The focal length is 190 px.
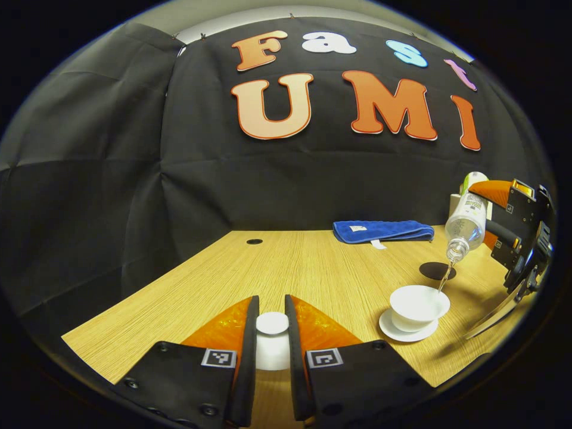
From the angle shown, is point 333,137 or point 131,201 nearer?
point 131,201

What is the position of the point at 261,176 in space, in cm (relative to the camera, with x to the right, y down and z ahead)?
(-8.7, -15.7, 68.0)

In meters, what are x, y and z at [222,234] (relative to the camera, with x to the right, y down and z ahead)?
(-0.264, 0.095, 0.760)

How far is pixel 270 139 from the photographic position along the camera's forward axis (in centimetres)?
63.2

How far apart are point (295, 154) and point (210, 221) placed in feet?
1.469

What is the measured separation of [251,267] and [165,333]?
0.281m

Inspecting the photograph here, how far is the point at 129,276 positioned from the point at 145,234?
177mm

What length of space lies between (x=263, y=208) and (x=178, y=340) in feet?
1.967

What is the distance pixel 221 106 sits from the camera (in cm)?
60.6

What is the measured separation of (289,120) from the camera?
23.83 inches

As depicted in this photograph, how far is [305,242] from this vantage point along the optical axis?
63.7 centimetres

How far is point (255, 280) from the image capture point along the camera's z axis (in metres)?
0.375

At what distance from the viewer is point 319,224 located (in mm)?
735

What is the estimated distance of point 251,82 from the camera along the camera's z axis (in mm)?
567

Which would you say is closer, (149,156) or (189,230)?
(149,156)

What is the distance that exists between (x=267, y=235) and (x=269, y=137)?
1.371ft

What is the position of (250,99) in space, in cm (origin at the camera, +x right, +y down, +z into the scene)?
(-12.2, -49.7, 59.0)

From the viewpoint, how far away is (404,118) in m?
0.518

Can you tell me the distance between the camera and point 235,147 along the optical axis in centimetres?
64.8

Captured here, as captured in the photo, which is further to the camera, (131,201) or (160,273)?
(160,273)

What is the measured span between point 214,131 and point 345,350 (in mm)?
776
